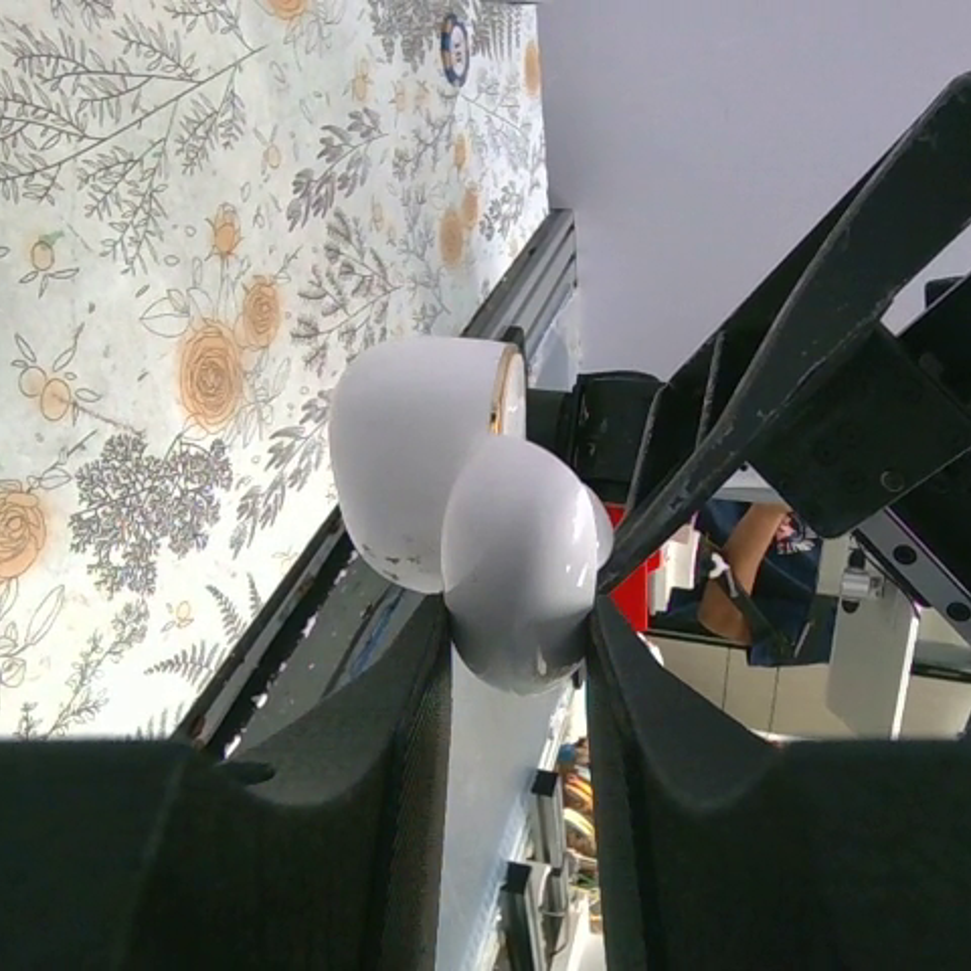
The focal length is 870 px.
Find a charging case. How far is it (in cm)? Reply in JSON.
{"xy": [476, 506], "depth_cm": 12.0}
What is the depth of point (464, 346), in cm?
14.0
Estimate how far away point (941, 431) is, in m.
0.198
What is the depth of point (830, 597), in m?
1.191
